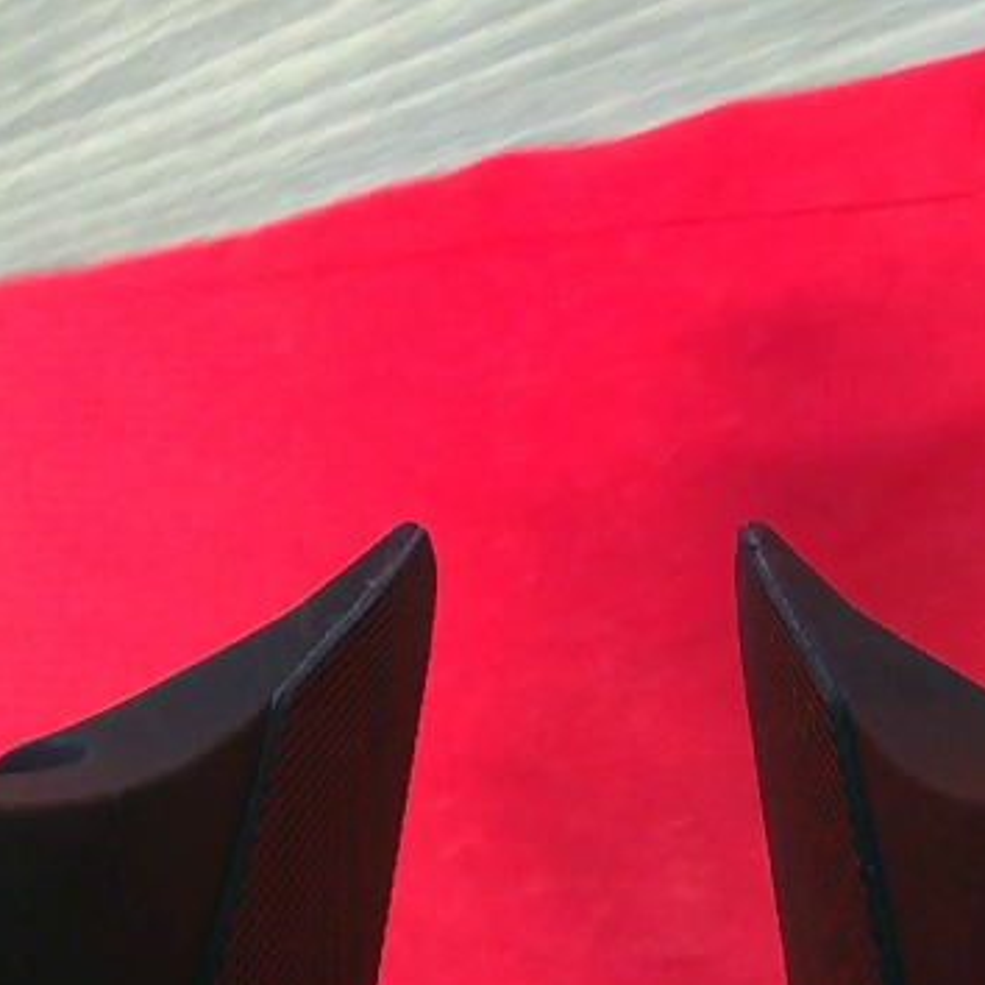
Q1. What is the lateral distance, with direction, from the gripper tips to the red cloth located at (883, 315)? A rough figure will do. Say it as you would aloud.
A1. Right by fifty-two millimetres

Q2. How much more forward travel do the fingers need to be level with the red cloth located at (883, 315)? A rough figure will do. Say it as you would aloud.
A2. Fifty-three millimetres

